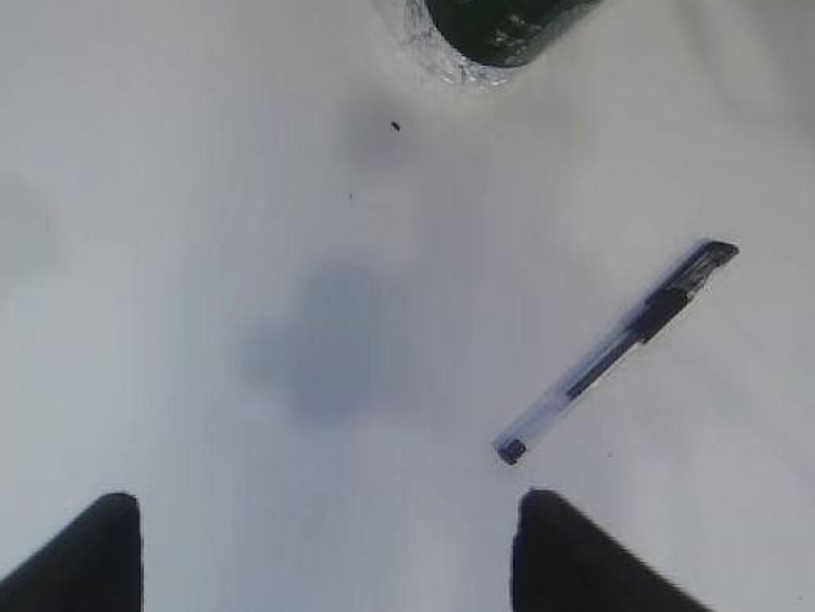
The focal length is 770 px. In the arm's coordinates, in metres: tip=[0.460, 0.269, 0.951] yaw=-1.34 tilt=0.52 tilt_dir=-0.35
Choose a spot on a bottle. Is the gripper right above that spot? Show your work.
Bottle: at (468, 39)
Spot straight below the gripper: (183, 453)
Error right in the picture ≈ 0.099 m
Error up in the picture ≈ 0.155 m
Picture right, in the arm's axes = (cos(yaw), sin(yaw)) = (cos(-1.34), sin(-1.34)) = (0.229, -0.973)
Picture up, in the arm's axes = (-sin(yaw), cos(yaw)) = (0.973, 0.229)
Move = error right × picture right + error up × picture up = 0.099 × (0.229, -0.973) + 0.155 × (0.973, 0.229) = (0.173, -0.061) m
New position = tip + move = (0.460, 0.269) + (0.173, -0.061) = (0.633, 0.208) m
Length of the move = √(0.173² + (-0.061)²) = 0.183 m
Lined up (within 0.02 m)? 0.183 ≥ 0.02, so no
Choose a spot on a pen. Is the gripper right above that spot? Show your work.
Pen: at (712, 255)
Spot straight below the gripper: (183, 453)
Error right in the picture ≈ 0.238 m
Error up in the picture ≈ 0.087 m
Picture right, in the arm's axes = (cos(yaw), sin(yaw)) = (cos(-1.34), sin(-1.34)) = (0.229, -0.973)
Picture up, in the arm's axes = (-sin(yaw), cos(yaw)) = (0.973, 0.229)
Move = error right × picture right + error up × picture up = 0.238 × (0.229, -0.973) + 0.087 × (0.973, 0.229) = (0.139, -0.212) m
New position = tip + move = (0.460, 0.269) + (0.139, -0.212) = (0.599, 0.057) m
Length of the move = √(0.139² + (-0.212)²) = 0.254 m
Lined up (within 0.02 m)? 0.254 ≥ 0.02, so no
